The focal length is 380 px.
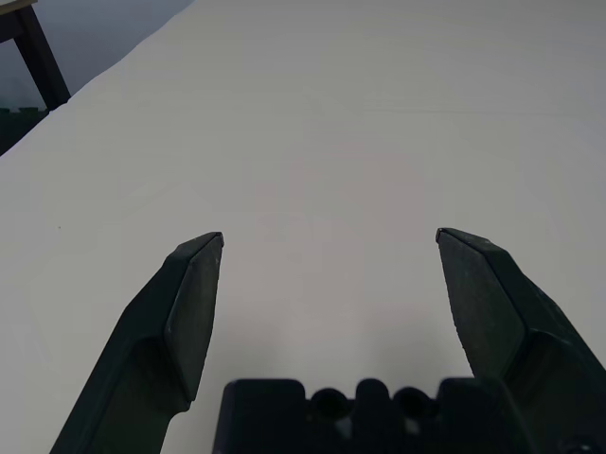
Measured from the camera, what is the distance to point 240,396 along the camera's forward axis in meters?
0.061

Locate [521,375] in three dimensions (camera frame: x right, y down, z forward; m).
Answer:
(0.045, 0.031, 0.077)

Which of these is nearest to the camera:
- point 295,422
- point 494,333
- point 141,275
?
point 295,422

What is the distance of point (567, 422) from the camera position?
0.067m

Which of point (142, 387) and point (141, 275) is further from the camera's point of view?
point (141, 275)

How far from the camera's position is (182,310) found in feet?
0.278

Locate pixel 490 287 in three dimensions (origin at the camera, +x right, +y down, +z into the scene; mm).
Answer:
(44, 14, 87)

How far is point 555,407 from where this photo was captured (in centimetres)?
7.0

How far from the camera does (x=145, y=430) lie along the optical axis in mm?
74

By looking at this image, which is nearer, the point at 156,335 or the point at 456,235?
the point at 156,335

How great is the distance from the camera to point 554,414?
0.071 metres

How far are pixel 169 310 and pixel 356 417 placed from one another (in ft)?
0.145

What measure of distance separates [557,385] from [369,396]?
38 mm

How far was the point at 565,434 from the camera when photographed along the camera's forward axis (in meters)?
0.067

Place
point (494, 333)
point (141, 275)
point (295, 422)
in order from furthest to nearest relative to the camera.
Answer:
point (141, 275), point (494, 333), point (295, 422)

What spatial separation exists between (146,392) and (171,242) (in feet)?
0.522

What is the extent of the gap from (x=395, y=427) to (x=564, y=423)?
36mm

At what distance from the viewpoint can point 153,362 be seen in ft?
0.251

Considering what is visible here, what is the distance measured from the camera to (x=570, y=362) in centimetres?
6.7

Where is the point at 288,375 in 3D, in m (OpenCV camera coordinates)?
(-0.007, 0.064, 0.163)

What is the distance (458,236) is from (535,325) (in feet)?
0.122

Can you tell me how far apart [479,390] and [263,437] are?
35mm

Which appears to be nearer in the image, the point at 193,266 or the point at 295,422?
the point at 295,422
